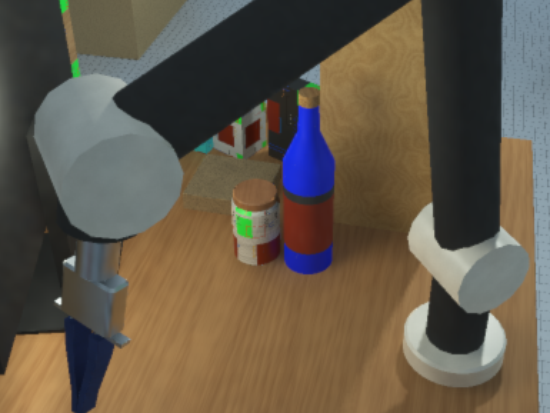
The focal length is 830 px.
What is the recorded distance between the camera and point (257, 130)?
1541 millimetres

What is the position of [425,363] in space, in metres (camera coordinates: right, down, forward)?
(0.199, 0.208, 1.105)

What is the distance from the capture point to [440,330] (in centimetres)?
109.7

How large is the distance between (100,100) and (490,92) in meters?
0.397

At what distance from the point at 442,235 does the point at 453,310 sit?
4.74 inches

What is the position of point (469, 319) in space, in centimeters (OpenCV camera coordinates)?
(25.1, 14.6, 106.9)

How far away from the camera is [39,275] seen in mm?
1292

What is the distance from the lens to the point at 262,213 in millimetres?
1248

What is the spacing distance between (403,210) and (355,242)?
0.094m

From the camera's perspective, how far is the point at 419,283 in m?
1.271

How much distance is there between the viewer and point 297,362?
1.152m

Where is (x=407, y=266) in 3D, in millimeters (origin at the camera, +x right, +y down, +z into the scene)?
(209, 94, 1303)

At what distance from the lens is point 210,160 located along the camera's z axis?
1490mm

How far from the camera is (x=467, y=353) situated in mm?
1109

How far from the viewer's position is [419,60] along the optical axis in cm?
117.7
